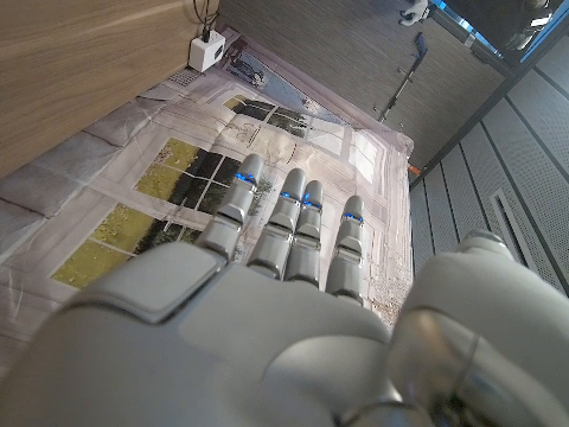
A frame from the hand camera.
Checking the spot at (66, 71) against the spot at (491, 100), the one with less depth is the spot at (66, 71).
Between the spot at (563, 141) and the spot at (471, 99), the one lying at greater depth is the spot at (471, 99).
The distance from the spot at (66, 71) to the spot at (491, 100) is 2.3 metres.
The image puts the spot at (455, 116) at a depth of 1.9 metres.
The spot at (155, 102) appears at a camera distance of 0.7 metres.
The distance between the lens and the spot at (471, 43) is 1.6 metres.
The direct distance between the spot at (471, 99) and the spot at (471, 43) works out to 0.3 metres.
